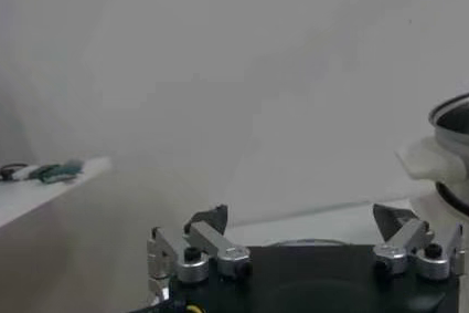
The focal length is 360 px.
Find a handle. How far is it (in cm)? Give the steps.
Location: (429, 163)
Endpoints: (410, 176), (454, 154)
Size in the image = sqrt((454 - 410)^2 + (176 - 154)^2) = 49 px
True size: about 4.3 cm
Distance from the camera = focal length * true size / size in the image = 360 * 4.3 / 49 = 31.6 cm
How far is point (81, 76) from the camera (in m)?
0.713
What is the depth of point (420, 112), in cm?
67.6
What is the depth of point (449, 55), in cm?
65.1
